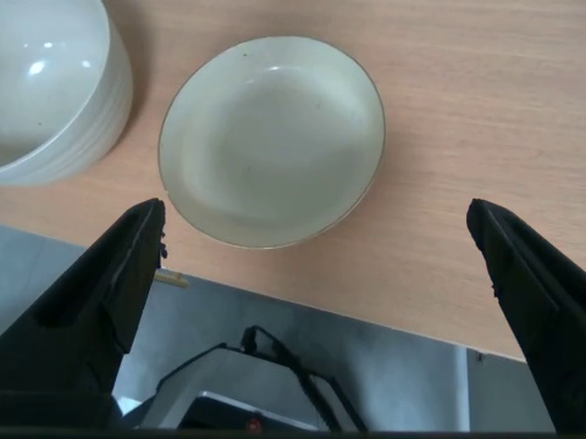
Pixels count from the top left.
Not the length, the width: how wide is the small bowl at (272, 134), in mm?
roughly 146 mm
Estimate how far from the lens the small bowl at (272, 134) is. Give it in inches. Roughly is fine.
Around 11 in.
